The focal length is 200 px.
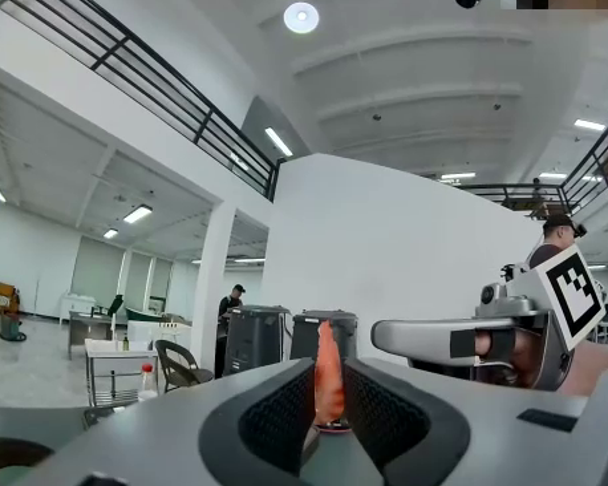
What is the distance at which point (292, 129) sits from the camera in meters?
4.26

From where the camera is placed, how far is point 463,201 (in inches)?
79.53

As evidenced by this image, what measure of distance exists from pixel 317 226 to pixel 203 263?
1.58m

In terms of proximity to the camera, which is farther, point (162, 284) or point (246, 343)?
point (162, 284)

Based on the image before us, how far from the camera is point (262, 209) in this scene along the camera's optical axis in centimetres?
314.8

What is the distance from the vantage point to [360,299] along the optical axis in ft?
7.47

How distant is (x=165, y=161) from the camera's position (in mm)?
1818

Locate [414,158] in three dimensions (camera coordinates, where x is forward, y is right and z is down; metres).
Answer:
(5.770, 3.533, -2.837)

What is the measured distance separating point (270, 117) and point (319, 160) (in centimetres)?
208.4

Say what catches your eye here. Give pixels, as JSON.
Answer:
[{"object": "shrimp", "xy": [327, 373]}]

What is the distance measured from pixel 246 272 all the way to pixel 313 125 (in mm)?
4655

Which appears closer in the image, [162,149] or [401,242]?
[162,149]

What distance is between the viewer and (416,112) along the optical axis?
4.25m

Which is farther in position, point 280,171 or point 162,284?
point 162,284

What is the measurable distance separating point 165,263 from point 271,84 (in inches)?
234.06

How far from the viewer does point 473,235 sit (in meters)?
1.87

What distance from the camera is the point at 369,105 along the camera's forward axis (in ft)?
14.53

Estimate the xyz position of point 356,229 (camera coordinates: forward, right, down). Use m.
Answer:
(2.575, 0.685, -0.190)
